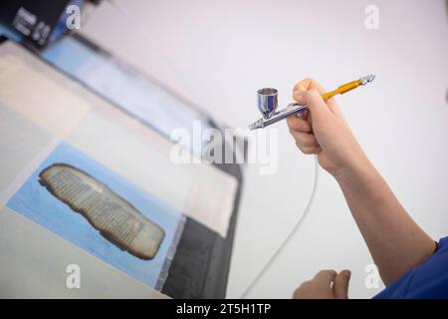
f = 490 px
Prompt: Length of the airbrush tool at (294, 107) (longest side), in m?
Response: About 0.141 m

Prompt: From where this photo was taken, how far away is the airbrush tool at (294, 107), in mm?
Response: About 534 mm

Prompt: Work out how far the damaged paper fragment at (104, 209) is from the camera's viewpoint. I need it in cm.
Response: About 63.4 cm

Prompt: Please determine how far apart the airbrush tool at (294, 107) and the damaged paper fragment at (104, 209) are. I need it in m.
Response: About 0.282 m

